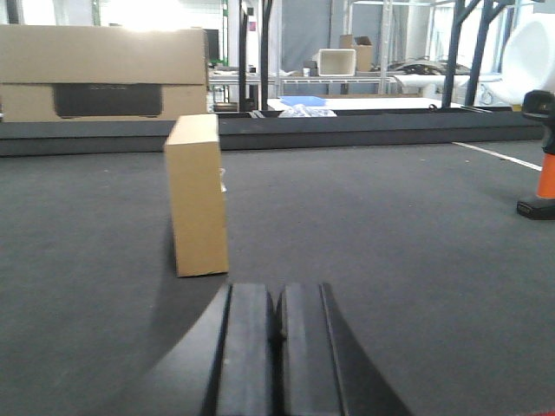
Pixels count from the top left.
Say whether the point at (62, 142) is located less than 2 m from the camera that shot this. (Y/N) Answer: Y
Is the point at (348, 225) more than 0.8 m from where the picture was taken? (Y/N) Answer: N
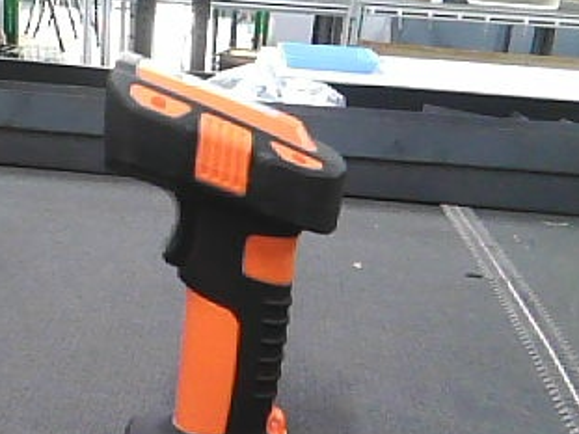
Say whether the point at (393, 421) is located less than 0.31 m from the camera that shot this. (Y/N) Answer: N
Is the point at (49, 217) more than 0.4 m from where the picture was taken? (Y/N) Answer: Y
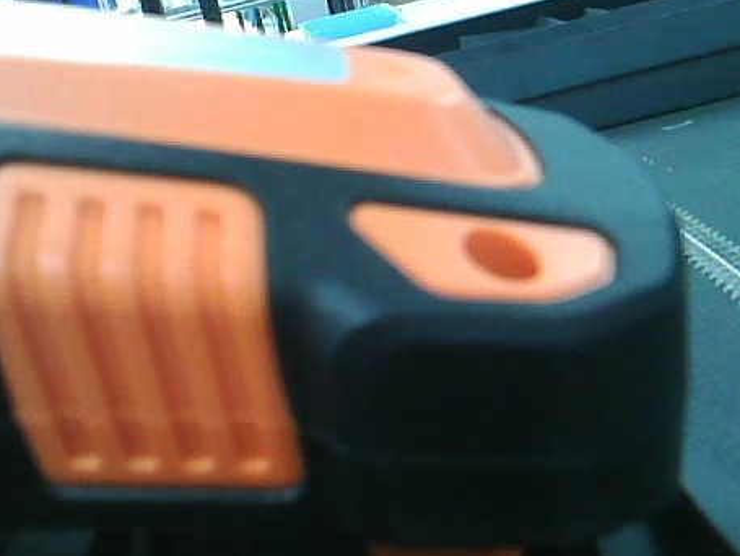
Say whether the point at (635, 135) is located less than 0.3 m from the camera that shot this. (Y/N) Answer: N
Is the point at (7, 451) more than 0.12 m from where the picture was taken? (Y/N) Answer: N
